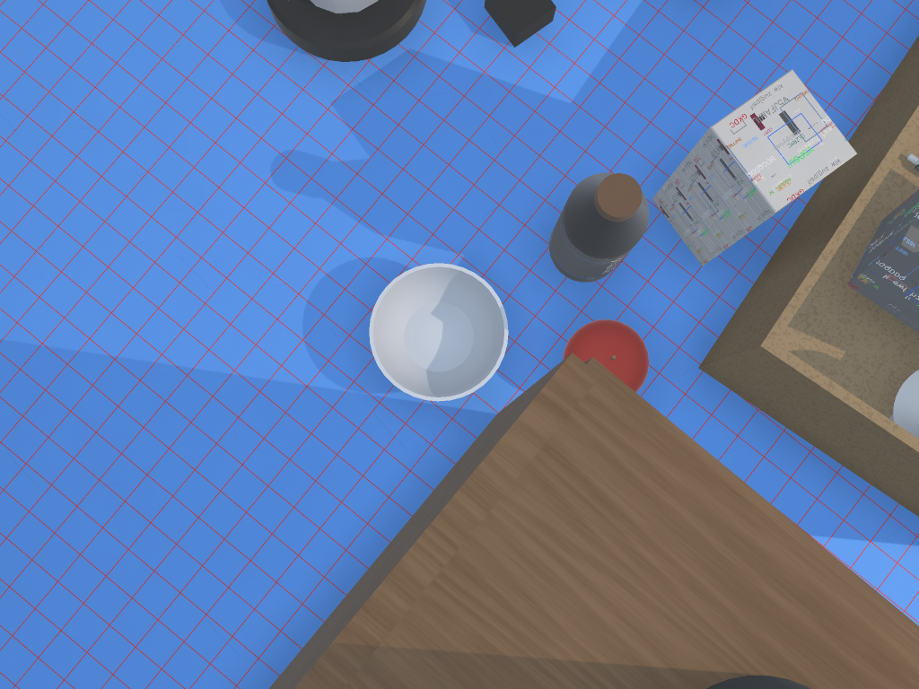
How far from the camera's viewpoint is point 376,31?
85.2 centimetres

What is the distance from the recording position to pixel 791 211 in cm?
87.8

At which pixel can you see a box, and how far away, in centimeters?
(751, 167), 68.2 centimeters

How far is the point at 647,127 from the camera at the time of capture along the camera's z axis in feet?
2.90

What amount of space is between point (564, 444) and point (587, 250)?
0.41m

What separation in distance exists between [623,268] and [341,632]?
0.57m

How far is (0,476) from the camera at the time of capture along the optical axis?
0.84 m

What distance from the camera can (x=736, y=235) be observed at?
763 millimetres

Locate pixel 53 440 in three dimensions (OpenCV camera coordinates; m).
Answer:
(-0.325, 0.077, 0.848)

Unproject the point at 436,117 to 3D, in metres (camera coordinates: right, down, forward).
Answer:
(-0.019, -0.188, 0.882)

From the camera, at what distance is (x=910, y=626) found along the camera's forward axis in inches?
13.88

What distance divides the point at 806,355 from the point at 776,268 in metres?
0.09

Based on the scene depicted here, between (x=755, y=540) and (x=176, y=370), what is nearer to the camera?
(x=755, y=540)

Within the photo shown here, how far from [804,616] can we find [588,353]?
46.0 cm

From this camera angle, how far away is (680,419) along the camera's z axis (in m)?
0.86

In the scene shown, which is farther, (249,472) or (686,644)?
(249,472)

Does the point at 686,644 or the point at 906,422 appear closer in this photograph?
the point at 686,644

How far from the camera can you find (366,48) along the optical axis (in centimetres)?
86.0
